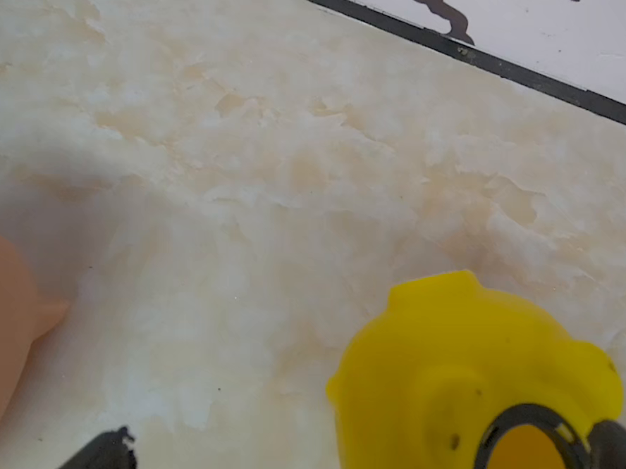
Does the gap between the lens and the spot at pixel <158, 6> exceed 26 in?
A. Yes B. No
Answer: B
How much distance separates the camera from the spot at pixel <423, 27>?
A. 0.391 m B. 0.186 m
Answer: A
